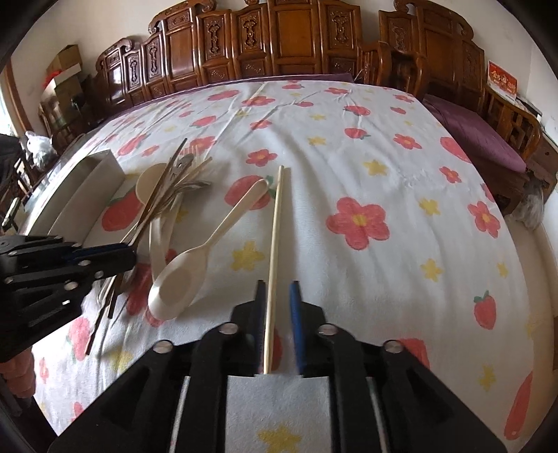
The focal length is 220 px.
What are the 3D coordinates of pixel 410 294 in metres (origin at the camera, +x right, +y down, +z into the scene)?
(0.097, 0.043, 0.131)

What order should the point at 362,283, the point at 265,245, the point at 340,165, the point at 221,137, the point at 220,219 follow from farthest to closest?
the point at 221,137, the point at 340,165, the point at 220,219, the point at 265,245, the point at 362,283

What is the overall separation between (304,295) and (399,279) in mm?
73

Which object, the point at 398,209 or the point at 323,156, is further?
the point at 323,156

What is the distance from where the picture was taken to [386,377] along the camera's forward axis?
53 millimetres

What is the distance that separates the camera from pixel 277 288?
0.15m

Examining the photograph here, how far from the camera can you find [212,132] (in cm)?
30.1

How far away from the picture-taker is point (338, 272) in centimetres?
14.9

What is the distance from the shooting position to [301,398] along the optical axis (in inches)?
3.99

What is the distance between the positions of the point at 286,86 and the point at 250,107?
0.15 meters

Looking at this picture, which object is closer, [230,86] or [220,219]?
[220,219]

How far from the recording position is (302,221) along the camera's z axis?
0.18 m

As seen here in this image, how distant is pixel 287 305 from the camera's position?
13.9 cm

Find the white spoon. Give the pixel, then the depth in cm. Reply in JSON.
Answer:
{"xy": [188, 271], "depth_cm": 14.0}

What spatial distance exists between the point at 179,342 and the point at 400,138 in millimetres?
353

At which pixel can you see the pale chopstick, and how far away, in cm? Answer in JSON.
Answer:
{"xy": [274, 244], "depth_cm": 16.8}

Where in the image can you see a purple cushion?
[477, 132]

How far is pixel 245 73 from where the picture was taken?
94.2cm

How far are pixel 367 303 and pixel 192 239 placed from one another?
0.15m

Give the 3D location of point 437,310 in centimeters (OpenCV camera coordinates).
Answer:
(11.8, 5.6, 12.0)
